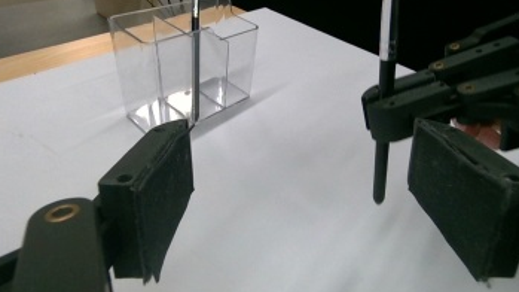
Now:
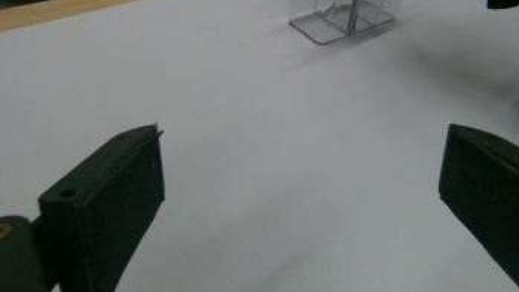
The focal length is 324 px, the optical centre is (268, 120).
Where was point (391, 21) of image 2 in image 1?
[246, 100]
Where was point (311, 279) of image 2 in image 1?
out of view
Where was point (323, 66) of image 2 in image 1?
hidden
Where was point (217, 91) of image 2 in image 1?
[1, 233]
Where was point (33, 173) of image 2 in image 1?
out of view
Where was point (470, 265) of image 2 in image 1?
out of view
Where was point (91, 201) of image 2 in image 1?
on the gripper
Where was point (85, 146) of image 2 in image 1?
out of view
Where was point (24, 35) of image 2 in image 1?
out of view
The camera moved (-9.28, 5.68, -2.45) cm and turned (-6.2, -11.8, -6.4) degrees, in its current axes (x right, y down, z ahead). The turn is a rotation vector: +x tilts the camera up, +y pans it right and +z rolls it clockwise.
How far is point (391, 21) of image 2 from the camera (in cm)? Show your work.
Same point in image 1: (246, 100)
Lens distortion: small
Without the rotation = (246, 100) rotated by (6.2, 11.8, 6.4) degrees = (318, 65)
Disparity in x = 318 - 391 = -73 px
Pixels from centre = 318 - 268 = 50 px
Depth = (focal length × move right - pixels from centre × move ahead) / disparity = (324 × (-9.28) - 50 × (-2.45)) / (-73) = (-3006.72 - (-122.5)) / (-73) = -2884.22 / (-73) = 39.5 cm
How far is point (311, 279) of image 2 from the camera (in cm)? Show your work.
Same point in image 1: out of view, so can't triangulate
Estimated depth ≈ 17.4 cm
